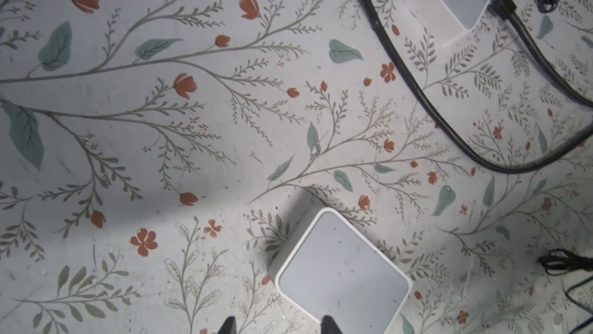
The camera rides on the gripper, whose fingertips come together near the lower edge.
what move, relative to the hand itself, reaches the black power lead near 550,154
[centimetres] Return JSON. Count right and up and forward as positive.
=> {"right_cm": 31.5, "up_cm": 1.2, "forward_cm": 19.1}
